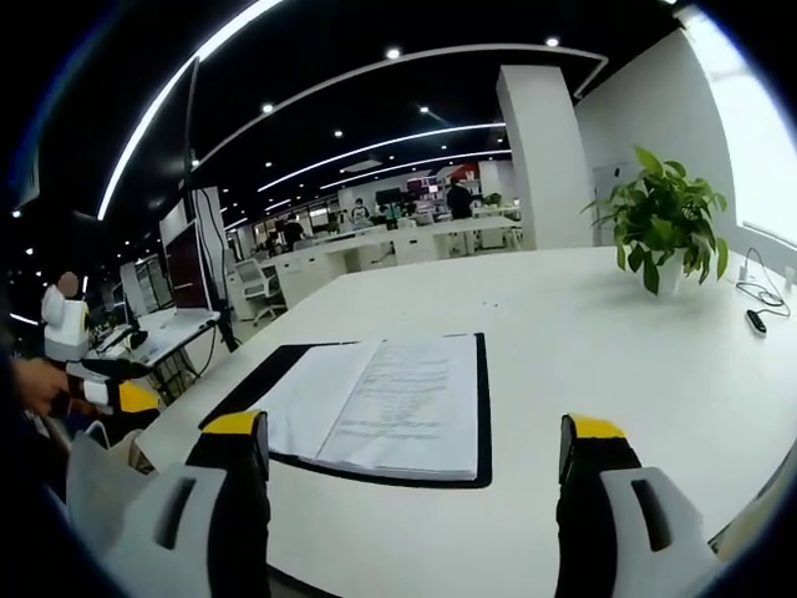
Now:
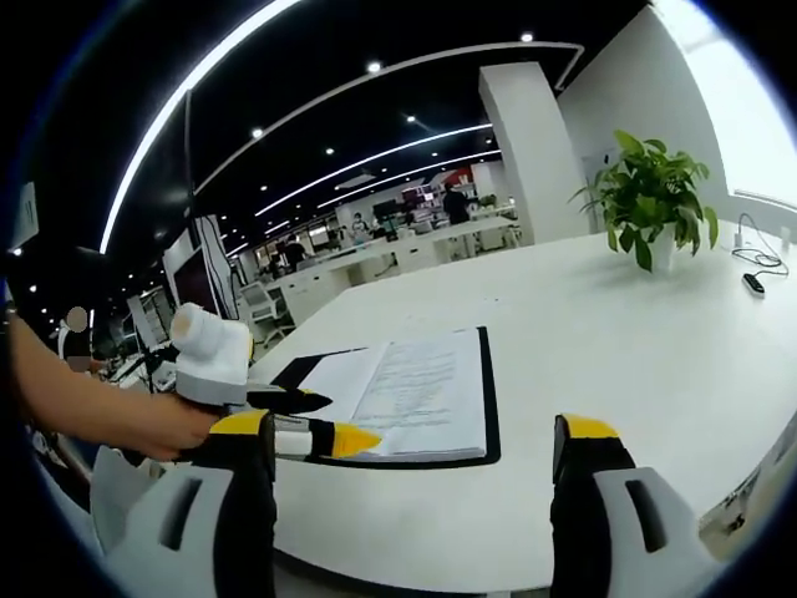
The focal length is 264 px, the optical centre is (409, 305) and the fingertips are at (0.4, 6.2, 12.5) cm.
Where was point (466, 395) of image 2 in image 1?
[459, 409]
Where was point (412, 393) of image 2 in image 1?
[402, 400]
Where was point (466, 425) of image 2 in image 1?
[457, 444]
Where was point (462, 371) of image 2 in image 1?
[456, 382]
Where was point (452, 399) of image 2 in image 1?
[444, 412]
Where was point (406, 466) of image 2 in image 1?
[391, 481]
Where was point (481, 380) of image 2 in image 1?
[475, 394]
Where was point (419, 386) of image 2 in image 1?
[409, 394]
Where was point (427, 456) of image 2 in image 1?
[415, 474]
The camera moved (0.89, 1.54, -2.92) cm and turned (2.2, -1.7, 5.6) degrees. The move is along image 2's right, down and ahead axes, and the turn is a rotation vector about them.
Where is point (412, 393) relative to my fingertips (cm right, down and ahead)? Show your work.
In image 1: (402, 400)
Lens distortion: too large to triangulate
Depth by eye: about 36.4 cm
Right of the camera: about 0.5 cm
Down from the camera: about 12.5 cm
Offset = (right, down, depth) - fingertips = (0.5, 12.5, 36.4) - (0.4, 6.2, 12.5) = (0.1, 6.3, 23.9) cm
Between the fingers? no
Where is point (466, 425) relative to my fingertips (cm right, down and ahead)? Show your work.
In image 1: (457, 444)
Lens distortion: too large to triangulate
Depth by eye: about 27.3 cm
Right of the camera: about 6.5 cm
Down from the camera: about 13.7 cm
Offset = (right, down, depth) - fingertips = (6.5, 13.7, 27.3) - (0.4, 6.2, 12.5) = (6.1, 7.5, 14.8) cm
Between the fingers? no
